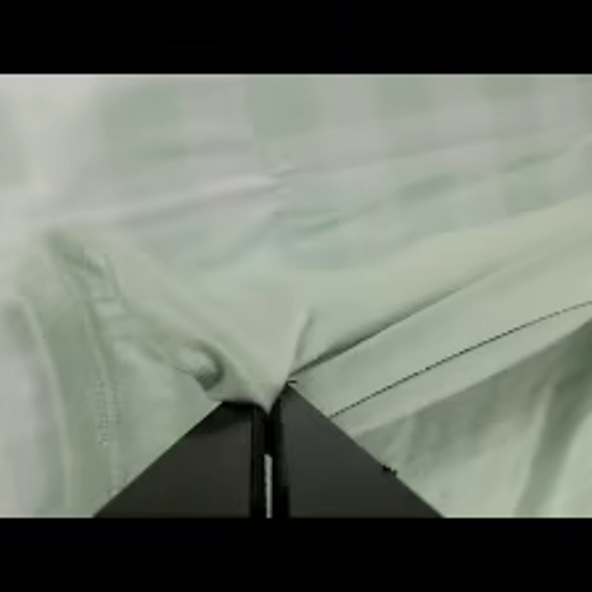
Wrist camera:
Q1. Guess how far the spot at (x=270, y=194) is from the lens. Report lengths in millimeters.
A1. 327

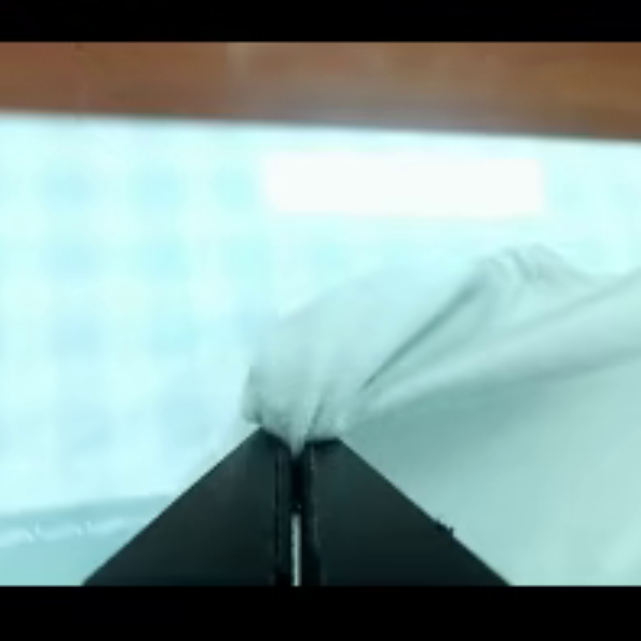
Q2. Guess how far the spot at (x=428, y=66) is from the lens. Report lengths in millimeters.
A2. 893

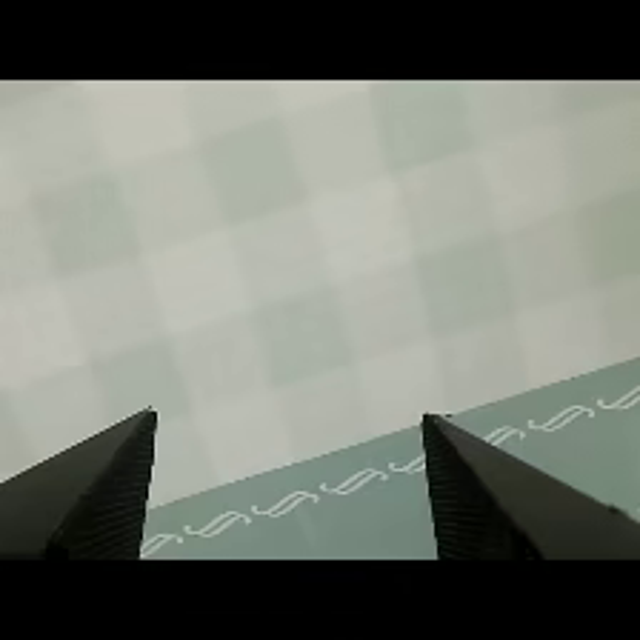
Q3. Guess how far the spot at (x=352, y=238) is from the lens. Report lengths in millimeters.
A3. 307

